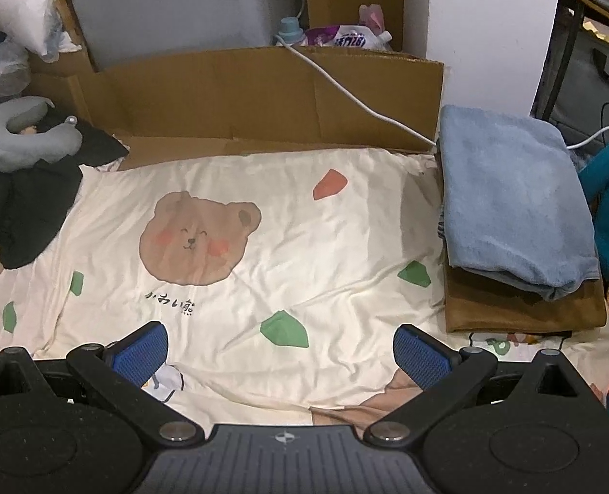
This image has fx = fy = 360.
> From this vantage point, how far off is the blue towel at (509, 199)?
44.4 centimetres
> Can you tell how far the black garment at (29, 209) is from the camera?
62.3 centimetres
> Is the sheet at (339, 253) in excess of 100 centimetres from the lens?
no
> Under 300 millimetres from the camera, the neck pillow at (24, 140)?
no
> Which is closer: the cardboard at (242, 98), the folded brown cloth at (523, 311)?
the folded brown cloth
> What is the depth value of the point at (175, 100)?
76.4 centimetres
